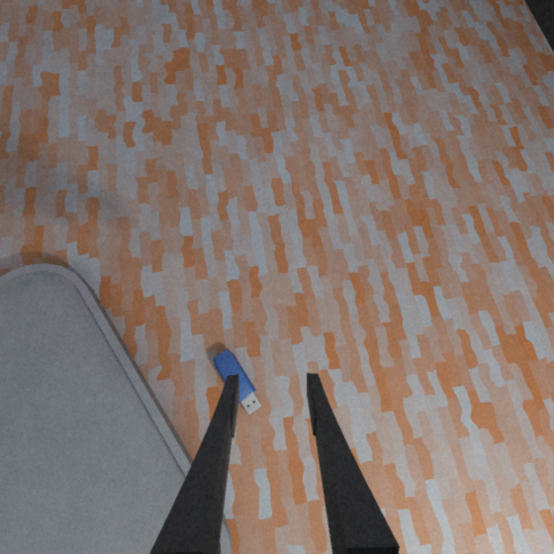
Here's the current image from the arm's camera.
Tell me how far into the scene the plug located at 246,387 sits, measured from the camera. 27.0 centimetres
Which is further into the scene, point 319,153 or point 364,468? Point 319,153
So how far is the plug located at 246,387 from point 361,201? 20.9 centimetres
Find out if point 482,156 is farther than 19 centimetres from the camera
Write 1 for yes and 0 for no. 1
So how far away from us is point 232,546 in this picture? 24.3 centimetres
Distance of point 257,26 from the lens? 40.9 centimetres
closer to camera: point 361,201 or point 422,537? Point 422,537
